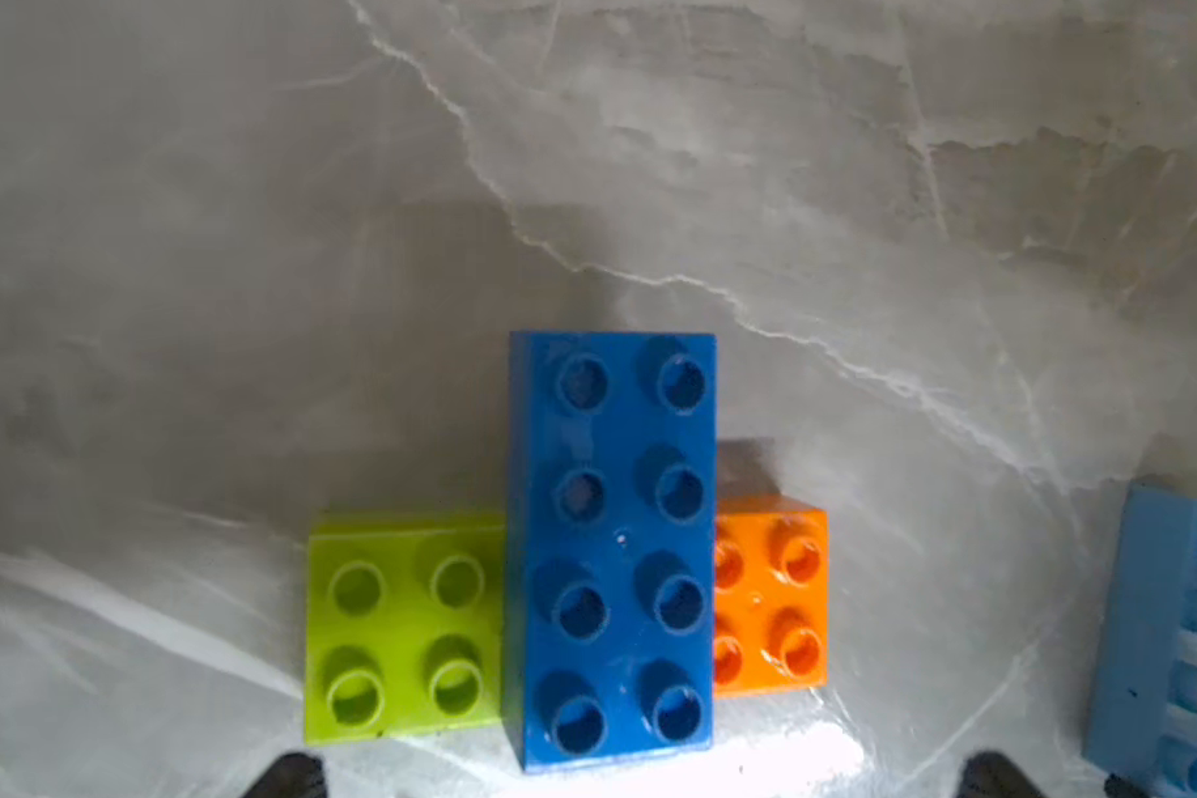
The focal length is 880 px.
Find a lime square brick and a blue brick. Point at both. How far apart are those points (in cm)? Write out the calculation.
Lime square brick: pixel (404, 625), depth: about 14.7 cm
Blue brick: pixel (612, 551), depth: about 13.9 cm
Difference across the image: about 3.8 cm
Depth difference = 14.7 - 13.9 = 0.8 cm
Total distance = sqrt(difference across the image^2 + depth difference^2) = sqrt(3.8^2 + 0.8^2) = 3.9 cm
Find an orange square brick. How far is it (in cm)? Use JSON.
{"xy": [767, 598], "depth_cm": 16.8}
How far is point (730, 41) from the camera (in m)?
0.19
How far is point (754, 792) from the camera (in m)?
0.19
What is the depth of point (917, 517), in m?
0.20
